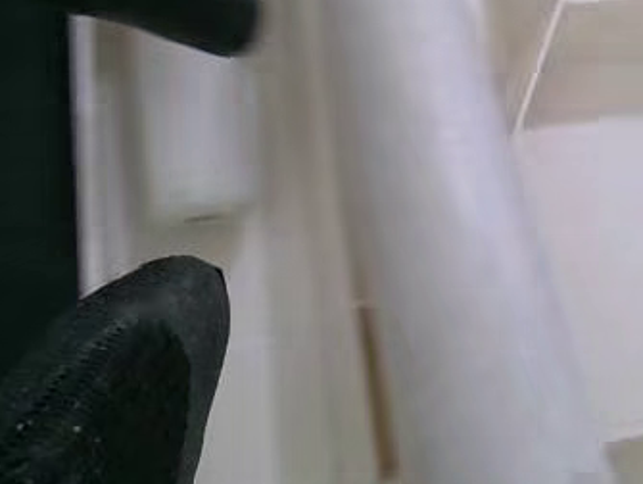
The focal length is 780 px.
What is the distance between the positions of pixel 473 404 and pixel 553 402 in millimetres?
16

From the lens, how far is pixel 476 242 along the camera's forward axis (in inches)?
5.80

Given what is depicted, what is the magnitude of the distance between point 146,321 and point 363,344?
89 millimetres

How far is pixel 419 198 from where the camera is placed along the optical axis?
0.152 metres

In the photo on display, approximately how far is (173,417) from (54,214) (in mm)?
126

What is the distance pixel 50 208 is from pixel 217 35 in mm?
75

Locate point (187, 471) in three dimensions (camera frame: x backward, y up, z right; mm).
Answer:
(-93, -26, -15)

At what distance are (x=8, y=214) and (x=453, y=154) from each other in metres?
0.110

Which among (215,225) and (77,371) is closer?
(77,371)

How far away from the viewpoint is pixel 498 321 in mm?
141

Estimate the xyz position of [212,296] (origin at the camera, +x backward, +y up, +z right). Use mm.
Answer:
(-98, -7, -13)

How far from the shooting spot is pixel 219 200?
7.32 inches

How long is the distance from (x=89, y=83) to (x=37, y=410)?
0.144 m

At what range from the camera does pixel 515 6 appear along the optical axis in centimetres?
22.1

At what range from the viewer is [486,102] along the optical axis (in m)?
0.168

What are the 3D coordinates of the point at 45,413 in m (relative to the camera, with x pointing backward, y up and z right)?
(-0.068, -0.014, -0.022)

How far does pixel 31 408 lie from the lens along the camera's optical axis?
0.224ft

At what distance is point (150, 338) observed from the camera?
0.263ft

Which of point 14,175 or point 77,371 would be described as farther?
point 14,175

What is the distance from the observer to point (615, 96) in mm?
239
